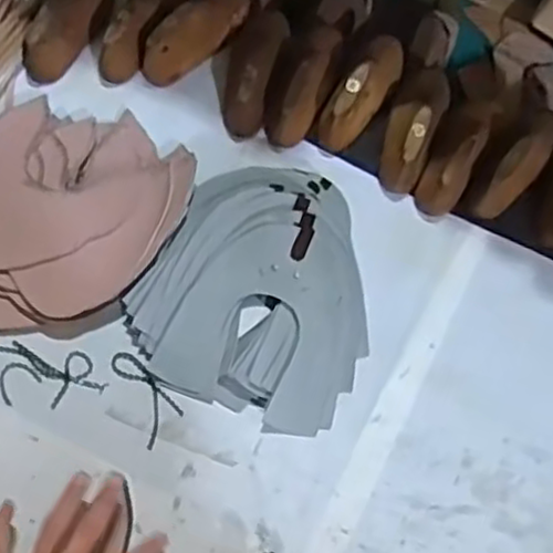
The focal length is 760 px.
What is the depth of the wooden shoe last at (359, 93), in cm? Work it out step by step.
Edges: (396, 38), (321, 147)
True span ~ 12.6 cm
Apparent span = sqrt((396 - 321)**2 + (147 - 38)**2) = 132 px
Depth = focal length * true span / apparent span = 760 * 12.6 / 132 = 72.5 cm
